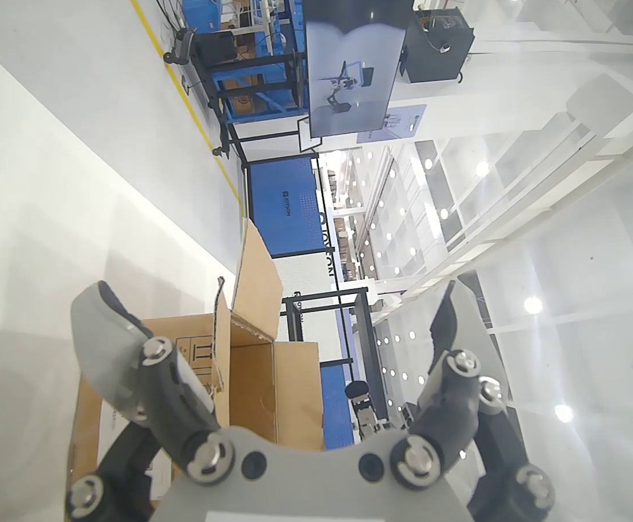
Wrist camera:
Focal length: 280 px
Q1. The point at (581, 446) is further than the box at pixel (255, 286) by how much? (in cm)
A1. 353 centimeters

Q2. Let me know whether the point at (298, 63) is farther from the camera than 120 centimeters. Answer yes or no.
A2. yes

